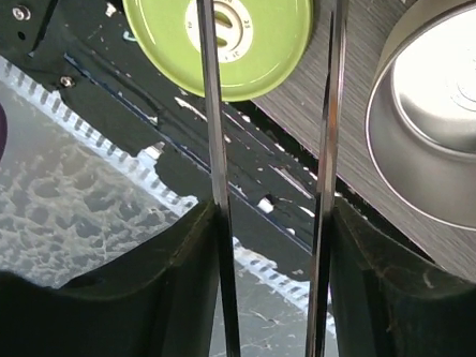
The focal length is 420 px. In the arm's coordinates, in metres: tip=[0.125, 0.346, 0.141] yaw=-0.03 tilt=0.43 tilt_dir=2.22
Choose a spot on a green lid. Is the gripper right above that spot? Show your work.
Green lid: pixel (263, 1)
Spot straight below the gripper: (335, 77)
Gap right in the picture ≈ -0.041 m
Gap up in the picture ≈ 0.045 m
Picture right, in the arm's axes = (cos(yaw), sin(yaw)) = (cos(-0.03), sin(-0.03)) = (1.000, -0.030)
Picture up, in the arm's axes = (-sin(yaw), cos(yaw)) = (0.030, 1.000)
Move = gap right · picture right + gap up · picture up = -0.041 · (1.000, -0.030) + 0.045 · (0.030, 1.000) = (-0.040, 0.046) m
Goal = tip + move = (0.125, 0.346) + (-0.040, 0.046) = (0.085, 0.392) m
Length of the move = √((-0.040)² + 0.046²) = 0.061 m
Lined up (within 0.02 m)? 0.061 ≥ 0.02, so no
